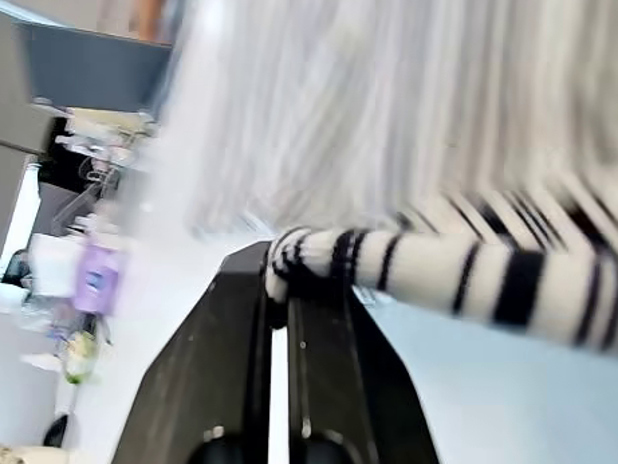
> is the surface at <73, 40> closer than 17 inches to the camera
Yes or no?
no
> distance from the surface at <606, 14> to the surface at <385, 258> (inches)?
~4.2 inches
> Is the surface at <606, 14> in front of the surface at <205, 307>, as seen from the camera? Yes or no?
no
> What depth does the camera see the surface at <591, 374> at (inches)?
~4.0 inches
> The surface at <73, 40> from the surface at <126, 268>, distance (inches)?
~15.9 inches
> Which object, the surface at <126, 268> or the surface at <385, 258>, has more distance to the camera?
the surface at <126, 268>
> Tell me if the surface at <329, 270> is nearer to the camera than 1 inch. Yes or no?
no
